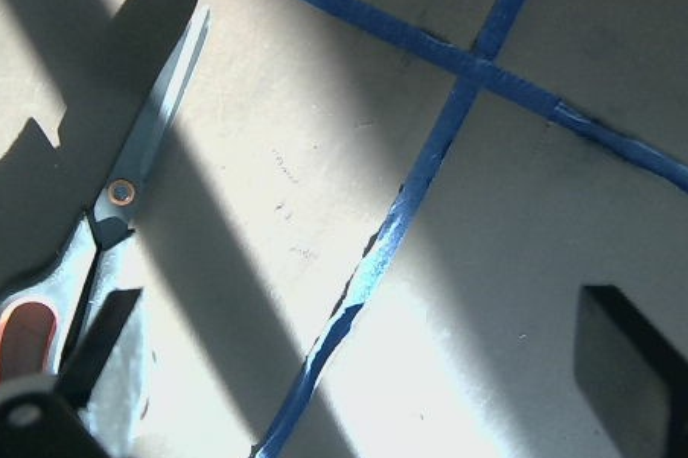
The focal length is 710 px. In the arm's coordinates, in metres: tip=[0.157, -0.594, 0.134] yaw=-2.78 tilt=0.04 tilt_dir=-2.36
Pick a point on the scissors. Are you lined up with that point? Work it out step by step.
Scissors: pixel (40, 321)
Spot straight below the gripper: (334, 158)
Offset right in the picture: about -0.122 m
Offset up in the picture: about -0.066 m
Picture right, in the arm's axes = (cos(yaw), sin(yaw)) = (cos(-2.78), sin(-2.78)) = (-0.935, -0.354)
Picture up, in the arm's axes = (-sin(yaw), cos(yaw)) = (0.354, -0.935)
Move = offset right * picture right + offset up * picture up = -0.122 * (-0.935, -0.354) + (-0.066) * (0.354, -0.935) = (0.091, 0.105) m
Goal = tip + move = (0.157, -0.594) + (0.091, 0.105) = (0.248, -0.489) m
Distance to move = sqrt(0.091^2 + 0.105^2) = 0.139 m
Lined up (within 0.02 m)? 0.139 >= 0.02, so no
